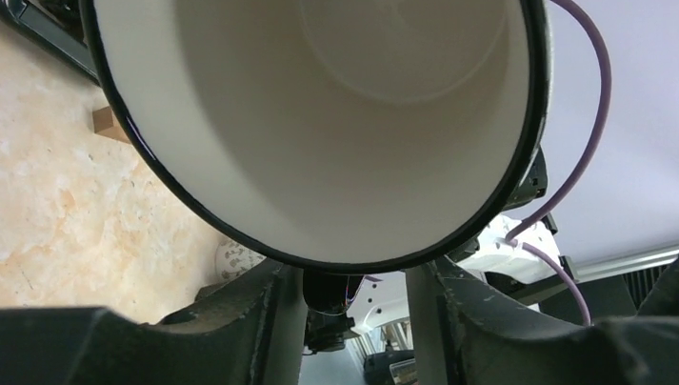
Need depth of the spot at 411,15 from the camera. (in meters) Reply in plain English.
The camera sees the spot at 411,15 at a depth of 0.112 m.
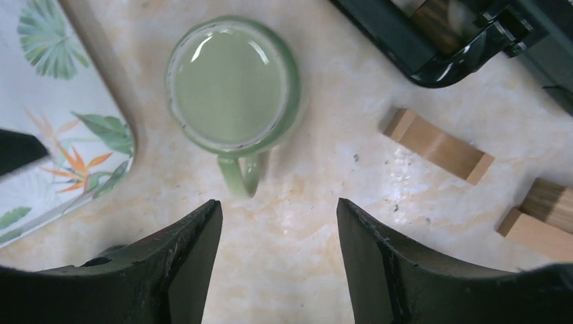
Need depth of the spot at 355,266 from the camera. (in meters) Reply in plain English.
The camera sees the spot at 355,266 at a depth of 0.114 m.
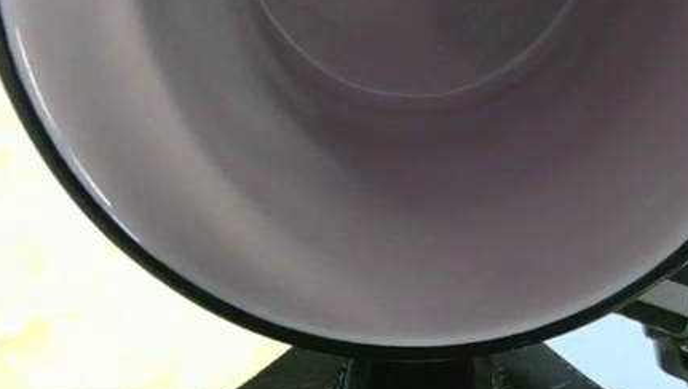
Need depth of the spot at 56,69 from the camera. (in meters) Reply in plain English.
The camera sees the spot at 56,69 at a depth of 0.085 m.
